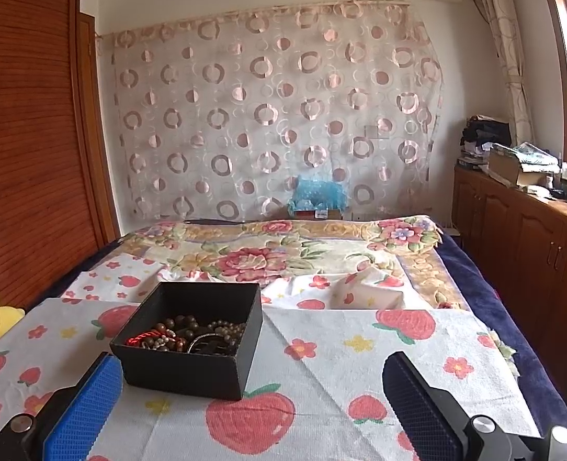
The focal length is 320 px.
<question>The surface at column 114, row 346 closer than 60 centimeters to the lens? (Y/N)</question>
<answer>Y</answer>
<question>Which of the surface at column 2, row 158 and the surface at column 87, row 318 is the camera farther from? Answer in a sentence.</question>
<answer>Measured from the camera, the farther of the surface at column 2, row 158 and the surface at column 87, row 318 is the surface at column 2, row 158.</answer>
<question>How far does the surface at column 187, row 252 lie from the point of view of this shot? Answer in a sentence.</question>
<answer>Measured from the camera, the surface at column 187, row 252 is 132.0 centimeters away.</answer>
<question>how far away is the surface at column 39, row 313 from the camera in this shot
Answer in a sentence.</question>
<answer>The range from the camera to the surface at column 39, row 313 is 40.6 centimeters.</answer>
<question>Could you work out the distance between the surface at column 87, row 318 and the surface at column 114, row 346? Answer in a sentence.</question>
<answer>Measured point to point, the surface at column 87, row 318 and the surface at column 114, row 346 are 18.9 centimeters apart.</answer>
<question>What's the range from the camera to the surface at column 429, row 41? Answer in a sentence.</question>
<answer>Looking through the camera, the surface at column 429, row 41 is about 175.4 centimeters away.</answer>
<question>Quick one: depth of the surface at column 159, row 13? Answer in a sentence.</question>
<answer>The range from the camera to the surface at column 159, row 13 is 181.5 centimeters.</answer>
